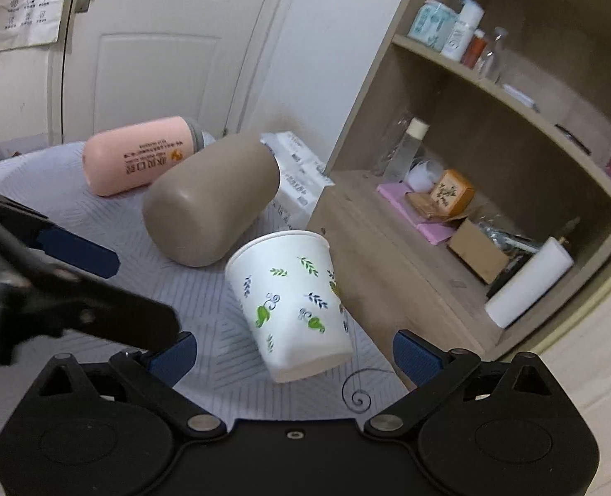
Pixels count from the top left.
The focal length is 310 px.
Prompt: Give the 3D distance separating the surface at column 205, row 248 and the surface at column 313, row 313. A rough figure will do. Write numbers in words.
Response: Eighty-four millimetres.

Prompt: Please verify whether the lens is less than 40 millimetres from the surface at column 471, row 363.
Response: Nope.

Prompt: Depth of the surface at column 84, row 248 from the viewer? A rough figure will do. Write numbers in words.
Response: One hundred fifty-seven millimetres.

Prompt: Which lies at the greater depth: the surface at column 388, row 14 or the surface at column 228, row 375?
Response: The surface at column 388, row 14.

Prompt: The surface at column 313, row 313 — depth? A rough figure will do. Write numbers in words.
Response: One hundred sixty-nine millimetres.

